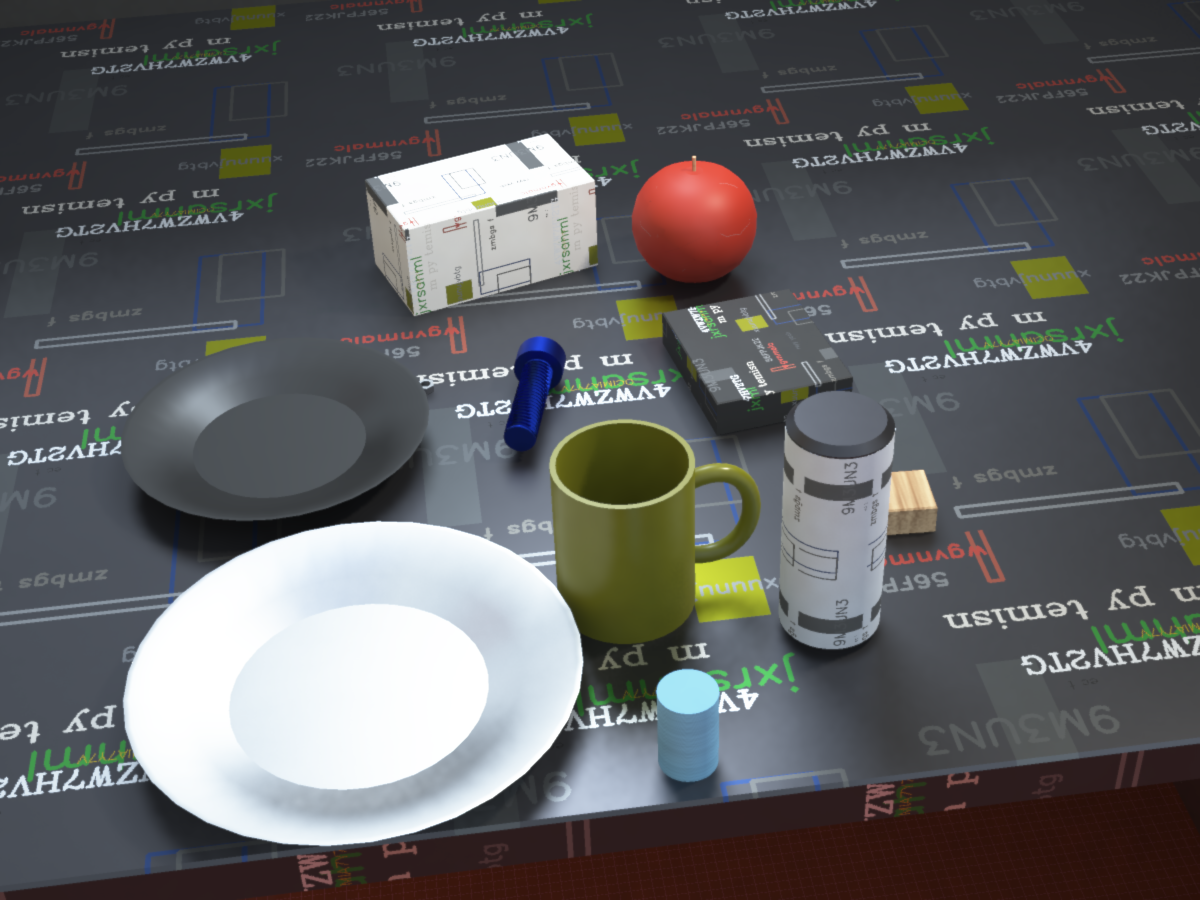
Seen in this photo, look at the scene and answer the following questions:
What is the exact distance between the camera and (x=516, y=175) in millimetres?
1215

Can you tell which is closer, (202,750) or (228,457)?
(202,750)

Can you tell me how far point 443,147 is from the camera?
4.572ft

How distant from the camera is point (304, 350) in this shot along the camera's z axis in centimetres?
114.5

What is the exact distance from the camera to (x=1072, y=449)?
106.5 centimetres

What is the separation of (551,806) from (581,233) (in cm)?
48.6

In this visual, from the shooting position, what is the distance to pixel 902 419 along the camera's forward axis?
1.09m

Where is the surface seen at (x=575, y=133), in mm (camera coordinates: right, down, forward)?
(-19, -247, 1405)

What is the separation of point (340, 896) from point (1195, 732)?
1.08 metres

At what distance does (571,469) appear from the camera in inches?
37.34

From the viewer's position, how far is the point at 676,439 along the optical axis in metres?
0.93

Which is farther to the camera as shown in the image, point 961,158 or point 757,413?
point 961,158

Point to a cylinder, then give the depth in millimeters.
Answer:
(688, 725), 844 millimeters

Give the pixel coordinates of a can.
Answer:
[834,518]

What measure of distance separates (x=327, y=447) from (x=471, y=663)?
21.3 centimetres

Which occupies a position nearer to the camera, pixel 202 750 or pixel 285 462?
pixel 202 750

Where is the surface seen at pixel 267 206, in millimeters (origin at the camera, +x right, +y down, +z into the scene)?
(-246, -180, 1329)

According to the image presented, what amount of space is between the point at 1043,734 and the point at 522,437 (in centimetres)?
35.2

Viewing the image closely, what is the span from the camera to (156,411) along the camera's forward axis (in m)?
1.10
